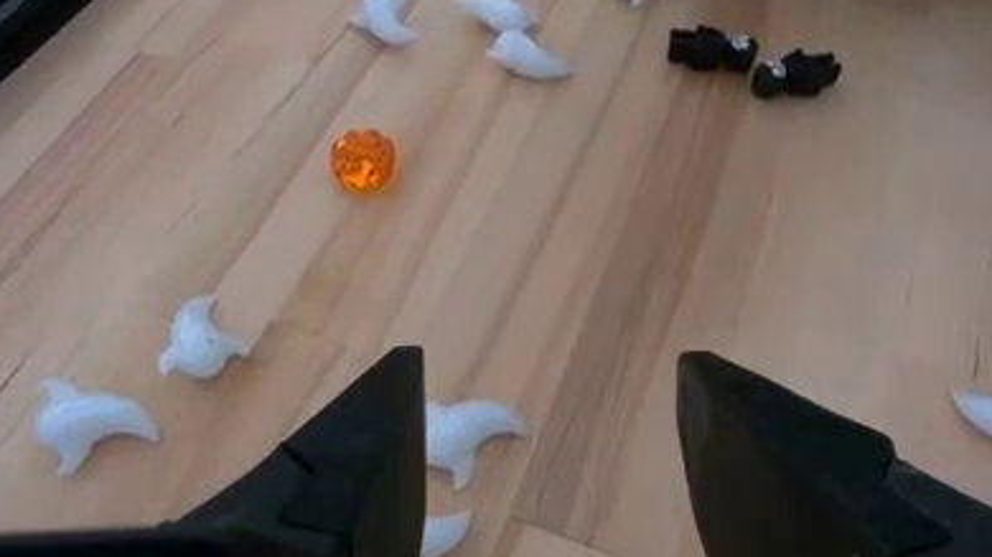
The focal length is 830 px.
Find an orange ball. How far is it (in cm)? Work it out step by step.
Position in the image: (359, 161)
Opposite edges: (331, 161), (395, 161)
Size in pixels = 395 - 331 = 64 px
True size ≈ 2.2 cm
Distance = focal length × true size / size in pixels = 830 × 2.2 / 64 = 28.5 cm
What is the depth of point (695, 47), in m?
0.326
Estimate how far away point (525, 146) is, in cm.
30.5
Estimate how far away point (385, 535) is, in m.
0.074
